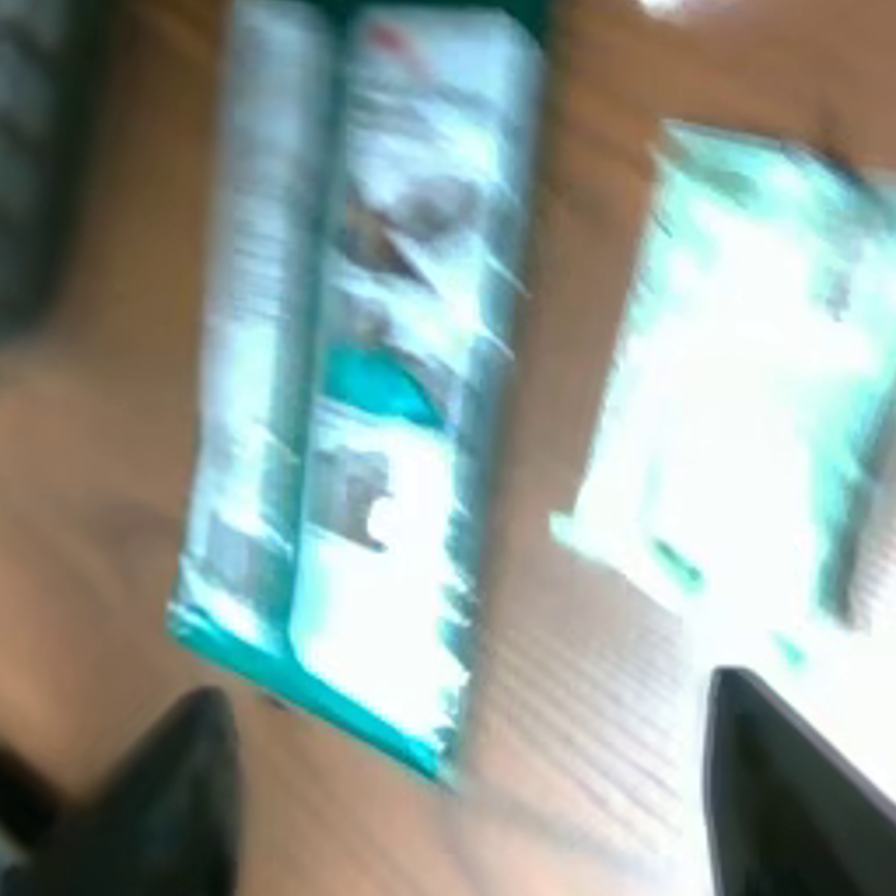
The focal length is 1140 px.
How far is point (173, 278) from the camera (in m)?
0.476
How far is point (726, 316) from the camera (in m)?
0.328
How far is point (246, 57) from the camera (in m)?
0.426
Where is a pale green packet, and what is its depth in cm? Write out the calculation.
Location: (803, 264)
Opposite edges: (658, 598), (839, 169)
Size in pixels = √((839 - 658)² + (598 - 169)²) = 466 px
Real size ≈ 13.8 cm
Depth = focal length · real size / size in pixels = 1140 · 13.8 / 466 = 33.8 cm
